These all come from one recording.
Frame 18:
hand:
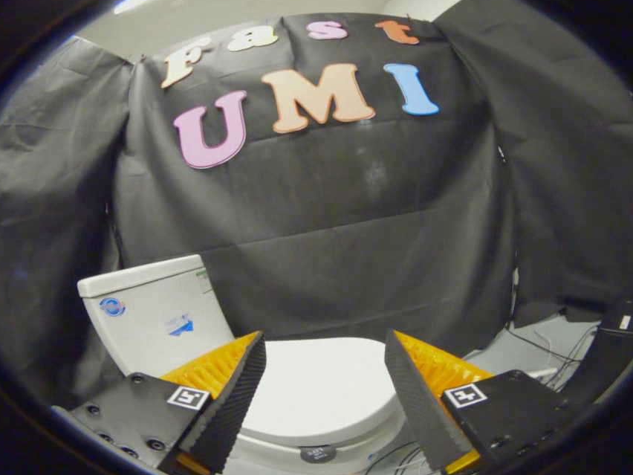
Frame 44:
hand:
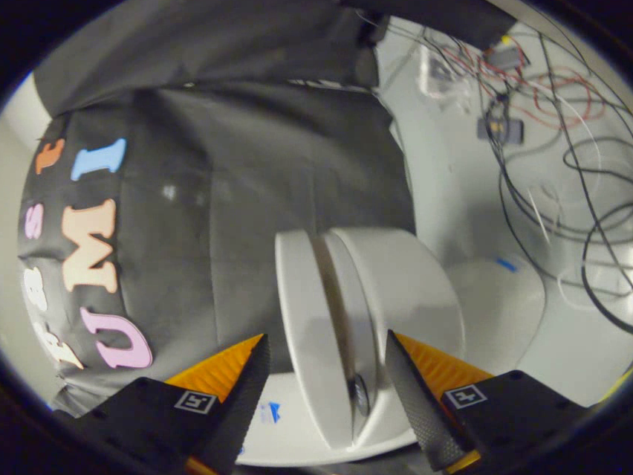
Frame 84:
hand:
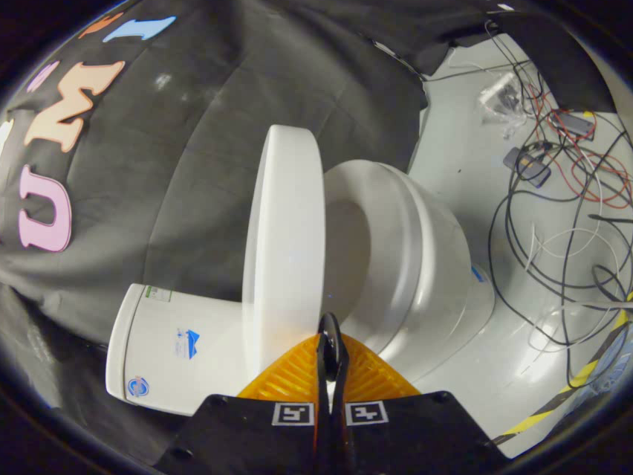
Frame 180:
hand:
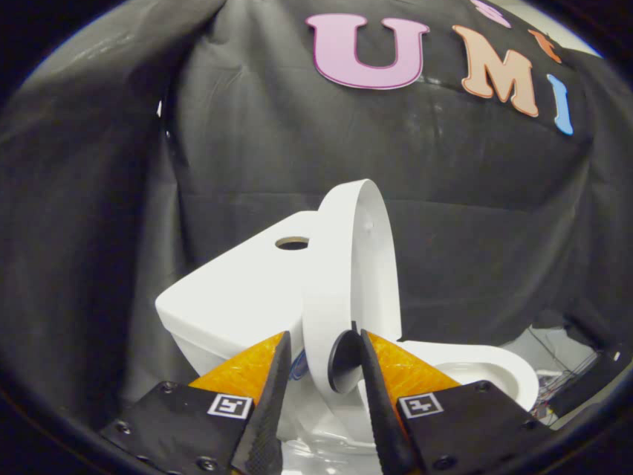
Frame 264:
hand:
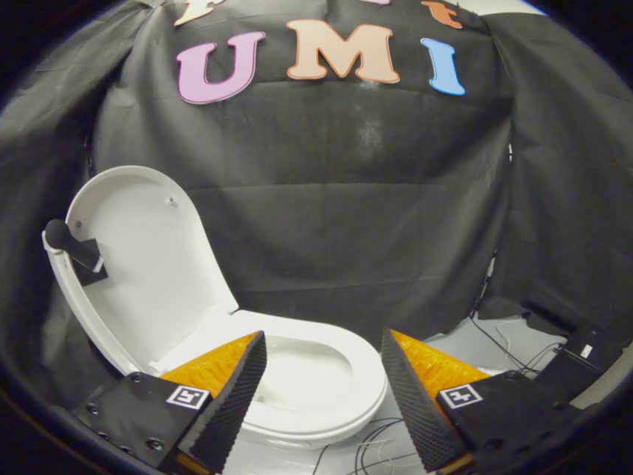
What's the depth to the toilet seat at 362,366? 32.5 centimeters
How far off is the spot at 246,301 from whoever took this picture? 76.6 centimeters
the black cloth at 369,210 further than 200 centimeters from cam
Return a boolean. false
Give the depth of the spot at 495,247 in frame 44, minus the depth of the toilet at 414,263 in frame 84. 24.0 centimeters
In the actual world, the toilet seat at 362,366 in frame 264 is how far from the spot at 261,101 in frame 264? 76.9 centimeters
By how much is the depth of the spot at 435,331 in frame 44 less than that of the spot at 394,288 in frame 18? 59.1 centimeters
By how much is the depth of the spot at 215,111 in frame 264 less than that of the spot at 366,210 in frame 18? 18.2 centimeters
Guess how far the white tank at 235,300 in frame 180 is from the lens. 16.9 centimeters
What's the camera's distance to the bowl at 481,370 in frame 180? 36.0 centimeters
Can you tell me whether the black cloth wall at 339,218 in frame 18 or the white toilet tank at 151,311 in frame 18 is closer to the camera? the white toilet tank
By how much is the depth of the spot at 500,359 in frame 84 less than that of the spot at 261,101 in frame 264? 27.7 centimeters
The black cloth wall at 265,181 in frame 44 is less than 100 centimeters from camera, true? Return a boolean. true
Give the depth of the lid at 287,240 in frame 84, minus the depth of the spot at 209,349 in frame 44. -54.7 centimeters
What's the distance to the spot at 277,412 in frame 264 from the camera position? 24.1 centimeters
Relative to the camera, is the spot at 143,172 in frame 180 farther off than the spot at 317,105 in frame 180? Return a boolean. false
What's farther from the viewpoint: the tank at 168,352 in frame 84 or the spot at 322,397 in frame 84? the tank at 168,352 in frame 84
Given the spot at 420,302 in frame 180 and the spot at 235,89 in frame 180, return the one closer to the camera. the spot at 235,89 in frame 180
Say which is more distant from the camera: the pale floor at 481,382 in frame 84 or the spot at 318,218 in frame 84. the pale floor at 481,382 in frame 84
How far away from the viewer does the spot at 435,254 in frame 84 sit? 16.9 centimeters
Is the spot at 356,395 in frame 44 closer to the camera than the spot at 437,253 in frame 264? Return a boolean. true
